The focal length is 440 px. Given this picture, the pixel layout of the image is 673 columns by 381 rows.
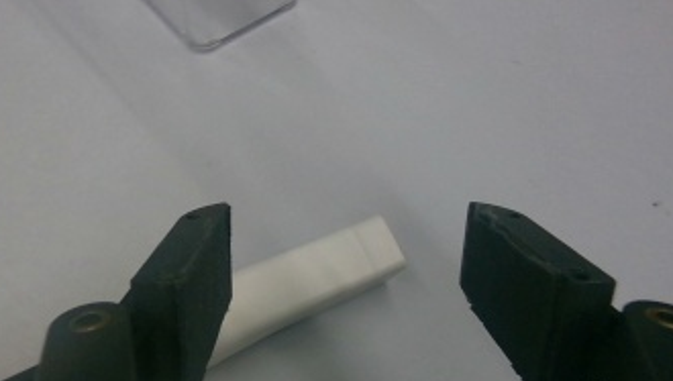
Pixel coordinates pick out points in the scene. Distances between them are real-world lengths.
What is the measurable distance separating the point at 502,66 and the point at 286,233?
0.136 m

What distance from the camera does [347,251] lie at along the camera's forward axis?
0.139 metres

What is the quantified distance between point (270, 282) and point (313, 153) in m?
0.063

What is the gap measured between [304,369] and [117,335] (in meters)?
0.092

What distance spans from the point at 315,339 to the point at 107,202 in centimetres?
8.6

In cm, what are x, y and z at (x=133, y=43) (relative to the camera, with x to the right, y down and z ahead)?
(-8.4, -6.1, 18.0)

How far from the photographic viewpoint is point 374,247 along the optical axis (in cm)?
14.2

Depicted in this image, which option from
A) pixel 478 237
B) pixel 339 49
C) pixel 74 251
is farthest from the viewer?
pixel 339 49

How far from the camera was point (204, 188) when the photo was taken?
0.160m

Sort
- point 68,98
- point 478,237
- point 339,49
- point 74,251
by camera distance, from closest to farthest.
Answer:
1. point 478,237
2. point 74,251
3. point 68,98
4. point 339,49

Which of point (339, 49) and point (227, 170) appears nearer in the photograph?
point (227, 170)

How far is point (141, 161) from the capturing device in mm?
159

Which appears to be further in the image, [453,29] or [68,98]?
[453,29]

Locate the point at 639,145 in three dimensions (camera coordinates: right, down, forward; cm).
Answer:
(13.9, -2.0, 21.4)

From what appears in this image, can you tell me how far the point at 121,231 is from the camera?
14.7cm

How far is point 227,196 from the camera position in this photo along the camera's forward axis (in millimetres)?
161

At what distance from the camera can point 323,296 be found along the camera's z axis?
5.21 inches

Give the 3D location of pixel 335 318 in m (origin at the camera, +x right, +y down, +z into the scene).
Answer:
(-0.001, 0.044, 0.150)

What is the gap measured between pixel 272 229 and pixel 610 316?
111 millimetres

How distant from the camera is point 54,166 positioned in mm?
151

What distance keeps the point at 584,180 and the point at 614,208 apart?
17mm

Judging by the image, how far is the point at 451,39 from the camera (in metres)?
0.219

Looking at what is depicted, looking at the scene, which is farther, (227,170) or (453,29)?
(453,29)
